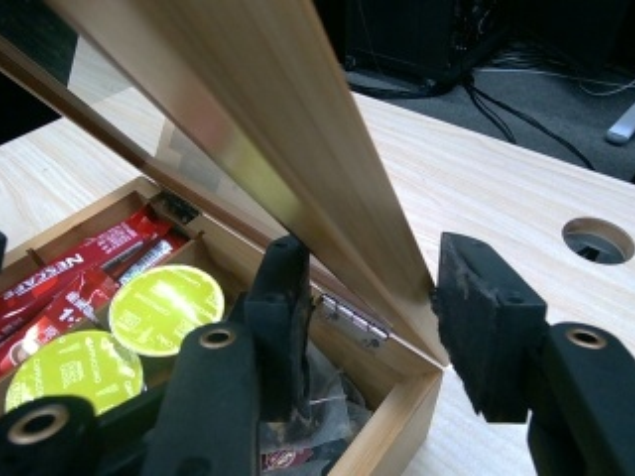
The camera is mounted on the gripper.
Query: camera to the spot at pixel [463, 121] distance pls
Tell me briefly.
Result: Estimated at 1.59 m.
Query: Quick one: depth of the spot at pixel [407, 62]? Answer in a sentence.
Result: That's 1.67 m.
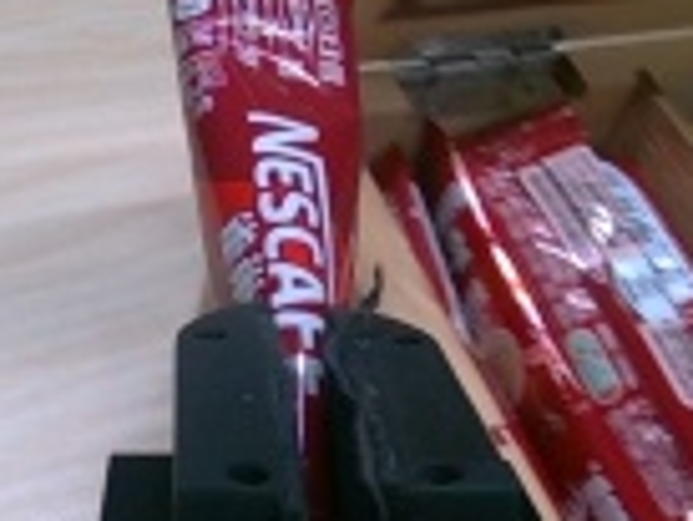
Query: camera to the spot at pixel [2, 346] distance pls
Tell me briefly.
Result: Estimated at 0.24 m.
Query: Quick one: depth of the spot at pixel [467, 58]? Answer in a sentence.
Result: That's 0.21 m.
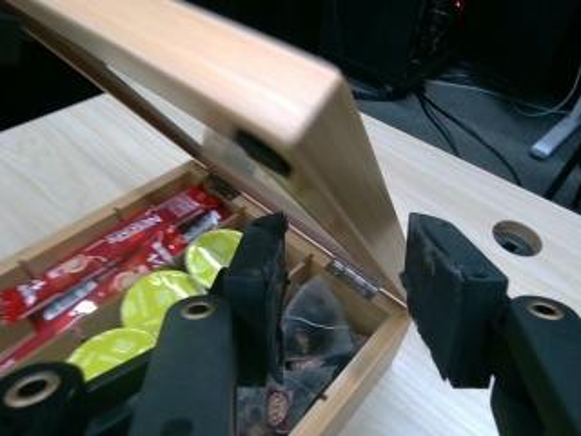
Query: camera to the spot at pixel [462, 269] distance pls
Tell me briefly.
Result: Estimated at 0.07 m.
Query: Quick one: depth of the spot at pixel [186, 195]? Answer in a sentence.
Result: That's 0.32 m.
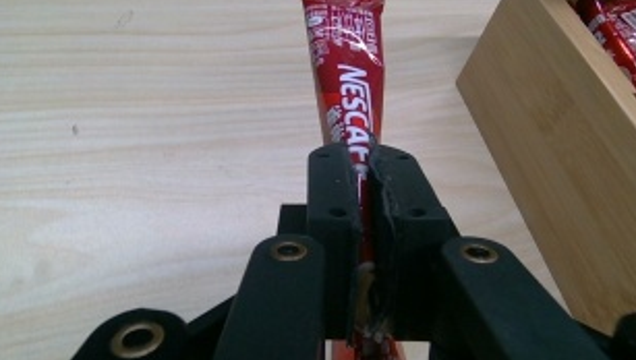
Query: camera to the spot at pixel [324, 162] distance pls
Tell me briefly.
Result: Estimated at 0.09 m.
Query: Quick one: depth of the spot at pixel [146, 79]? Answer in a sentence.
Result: That's 0.23 m.
